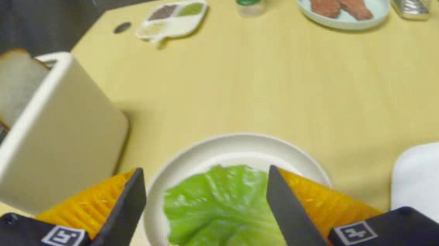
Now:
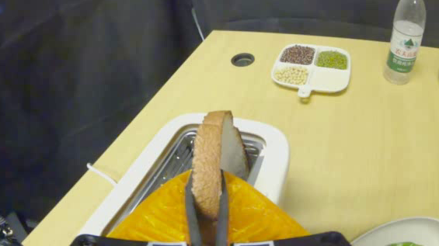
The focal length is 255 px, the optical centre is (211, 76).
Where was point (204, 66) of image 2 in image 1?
[92, 40]
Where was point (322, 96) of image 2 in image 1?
[176, 40]
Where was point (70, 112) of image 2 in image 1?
hidden
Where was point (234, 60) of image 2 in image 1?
[116, 29]
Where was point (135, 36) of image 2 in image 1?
[44, 30]
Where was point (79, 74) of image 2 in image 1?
hidden
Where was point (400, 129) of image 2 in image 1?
[248, 54]
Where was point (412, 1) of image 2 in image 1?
out of view
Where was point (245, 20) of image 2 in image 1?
out of view
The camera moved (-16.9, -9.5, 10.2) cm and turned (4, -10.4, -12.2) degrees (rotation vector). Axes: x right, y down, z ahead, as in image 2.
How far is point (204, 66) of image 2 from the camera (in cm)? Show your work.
In image 1: (92, 40)
Lens distortion: too large to triangulate
Depth ≈ 60.7 cm
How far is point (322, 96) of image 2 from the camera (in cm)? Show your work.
In image 1: (176, 40)
Lens distortion: too large to triangulate
Depth ≈ 44.8 cm
